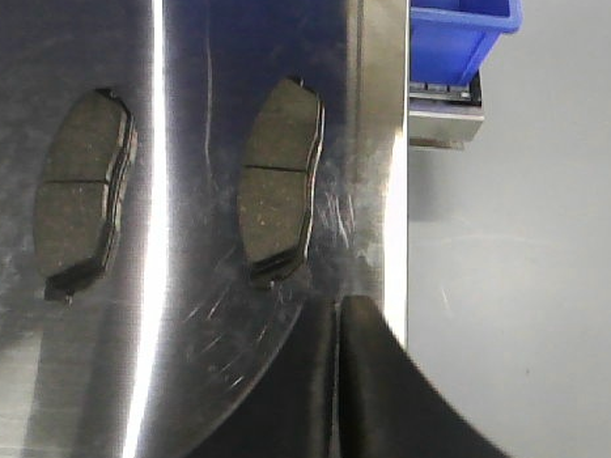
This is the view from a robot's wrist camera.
In the real scene, pixel (377, 101) and pixel (298, 196) are separated by seven centimetres, point to point.
From the viewpoint of this photo, pixel (274, 134) is thirty-one centimetres away.
The distance separating pixel (29, 267) and pixel (174, 109) is roughly ten centimetres.
